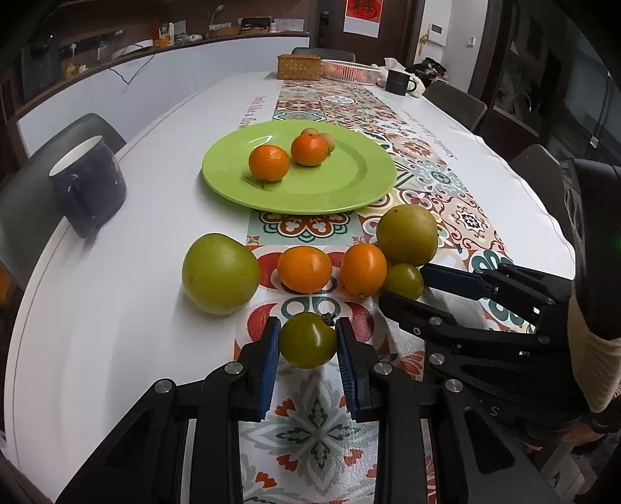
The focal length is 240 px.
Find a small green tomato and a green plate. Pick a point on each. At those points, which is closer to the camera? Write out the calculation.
Small green tomato: pixel (308, 340), depth ≈ 10.3 cm
Green plate: pixel (349, 186), depth ≈ 23.1 cm
Compare the depths: 10.3 < 23.1
Answer: small green tomato
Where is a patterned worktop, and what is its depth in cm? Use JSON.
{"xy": [317, 430], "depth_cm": 11.0}
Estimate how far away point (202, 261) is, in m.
0.12
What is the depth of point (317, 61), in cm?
61.1
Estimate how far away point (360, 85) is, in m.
0.69
